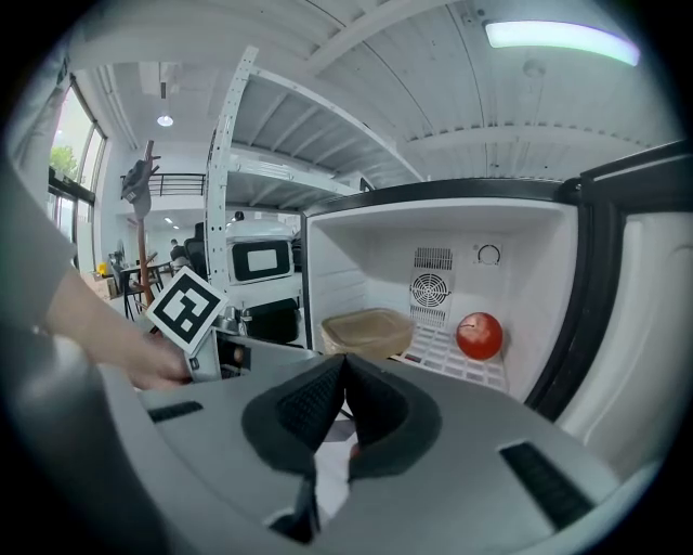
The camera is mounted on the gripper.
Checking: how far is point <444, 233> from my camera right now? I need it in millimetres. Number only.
325
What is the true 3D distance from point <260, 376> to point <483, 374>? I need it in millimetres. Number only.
303
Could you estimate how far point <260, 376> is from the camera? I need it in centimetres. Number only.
7.0
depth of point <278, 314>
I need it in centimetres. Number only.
76.9
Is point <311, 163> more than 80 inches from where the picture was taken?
No.
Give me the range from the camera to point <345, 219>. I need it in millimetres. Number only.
261
